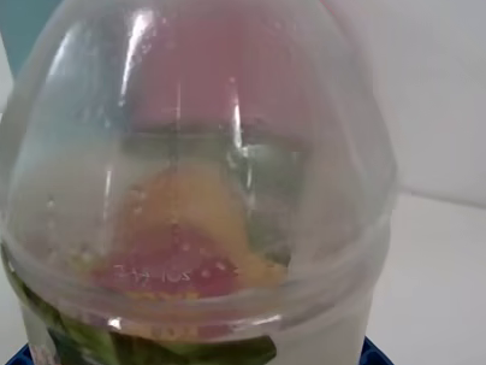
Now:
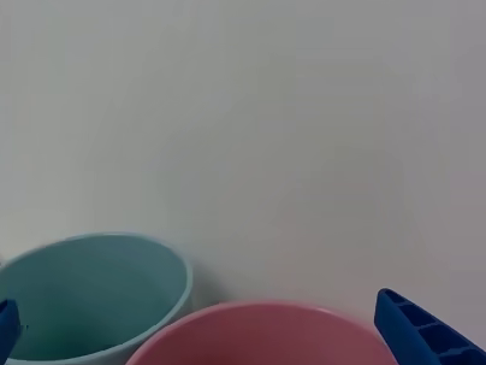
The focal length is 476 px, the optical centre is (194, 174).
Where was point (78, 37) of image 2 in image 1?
out of view
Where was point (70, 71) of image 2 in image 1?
out of view
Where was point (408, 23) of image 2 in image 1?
out of view
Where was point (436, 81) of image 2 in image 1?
out of view
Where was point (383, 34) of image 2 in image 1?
out of view
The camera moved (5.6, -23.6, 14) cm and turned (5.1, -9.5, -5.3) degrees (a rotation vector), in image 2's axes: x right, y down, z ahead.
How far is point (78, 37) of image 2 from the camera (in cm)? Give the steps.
In image 1: out of view, so can't triangulate
Depth by eye ~ 42.8 cm
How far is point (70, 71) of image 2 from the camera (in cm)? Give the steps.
In image 1: out of view, so can't triangulate
Depth by eye ~ 45.6 cm
